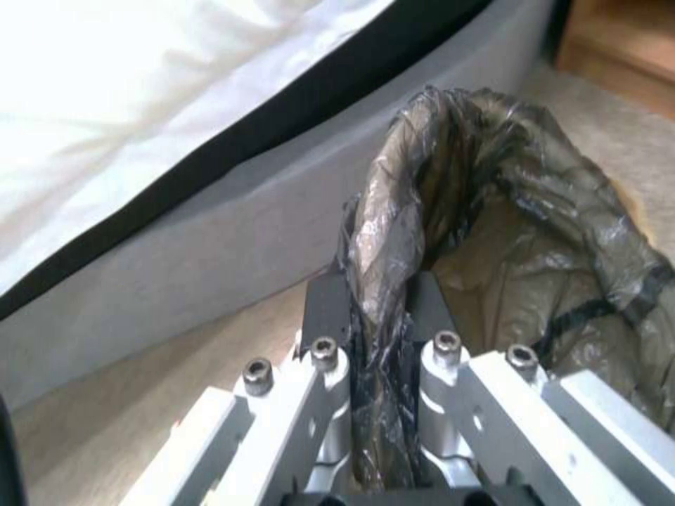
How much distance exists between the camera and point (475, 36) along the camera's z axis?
0.552 m

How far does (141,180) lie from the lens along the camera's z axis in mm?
355

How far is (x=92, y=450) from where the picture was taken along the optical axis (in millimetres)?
528

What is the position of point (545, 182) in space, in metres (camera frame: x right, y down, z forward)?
(0.126, -0.034, 0.206)

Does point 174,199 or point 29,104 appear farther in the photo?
point 174,199

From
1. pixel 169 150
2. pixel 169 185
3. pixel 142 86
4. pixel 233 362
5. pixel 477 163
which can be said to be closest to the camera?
pixel 477 163

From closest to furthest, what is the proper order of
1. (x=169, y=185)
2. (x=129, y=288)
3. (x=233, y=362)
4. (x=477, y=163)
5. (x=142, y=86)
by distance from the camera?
(x=477, y=163)
(x=142, y=86)
(x=169, y=185)
(x=129, y=288)
(x=233, y=362)

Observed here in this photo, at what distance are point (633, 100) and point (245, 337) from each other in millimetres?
830

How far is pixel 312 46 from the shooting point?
383 mm

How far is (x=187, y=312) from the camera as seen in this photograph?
0.563 m

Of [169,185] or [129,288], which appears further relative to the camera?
[129,288]

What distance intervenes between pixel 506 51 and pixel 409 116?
1.958 feet

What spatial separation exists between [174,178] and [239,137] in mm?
90

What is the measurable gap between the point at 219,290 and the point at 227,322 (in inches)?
2.43

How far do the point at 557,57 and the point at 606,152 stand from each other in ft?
0.763

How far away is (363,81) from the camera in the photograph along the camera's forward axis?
1.635 ft

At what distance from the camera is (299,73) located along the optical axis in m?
0.389

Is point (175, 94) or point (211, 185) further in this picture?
point (211, 185)

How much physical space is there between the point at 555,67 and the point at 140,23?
2.758 feet

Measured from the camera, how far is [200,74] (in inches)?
12.99

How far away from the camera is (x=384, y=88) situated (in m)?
0.520

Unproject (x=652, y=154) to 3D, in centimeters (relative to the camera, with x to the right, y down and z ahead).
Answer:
(57.4, -13.9, 61.6)

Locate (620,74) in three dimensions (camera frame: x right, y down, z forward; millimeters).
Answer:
(570, -273, 681)
